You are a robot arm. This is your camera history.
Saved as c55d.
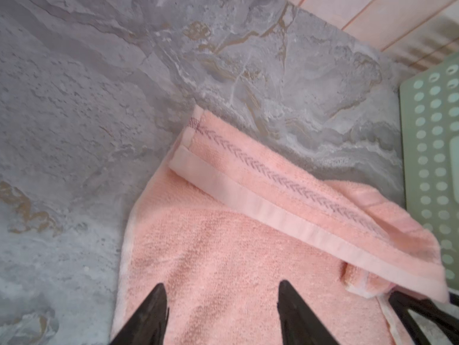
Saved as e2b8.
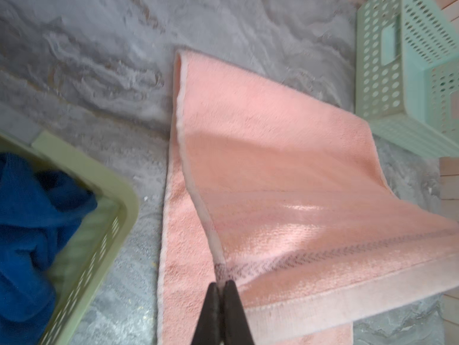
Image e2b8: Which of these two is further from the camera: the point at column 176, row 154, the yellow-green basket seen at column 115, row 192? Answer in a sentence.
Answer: The point at column 176, row 154 is more distant.
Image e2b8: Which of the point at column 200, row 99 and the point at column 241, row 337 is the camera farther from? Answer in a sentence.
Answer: The point at column 200, row 99 sits farther back.
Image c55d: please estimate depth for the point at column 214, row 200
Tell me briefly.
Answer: 16.6 cm from the camera.
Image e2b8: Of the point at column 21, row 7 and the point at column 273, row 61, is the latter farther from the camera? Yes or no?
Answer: Yes.
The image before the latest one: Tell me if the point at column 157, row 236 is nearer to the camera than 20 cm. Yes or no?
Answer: Yes.
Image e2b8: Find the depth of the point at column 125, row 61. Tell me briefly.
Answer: 20.5 cm or so.
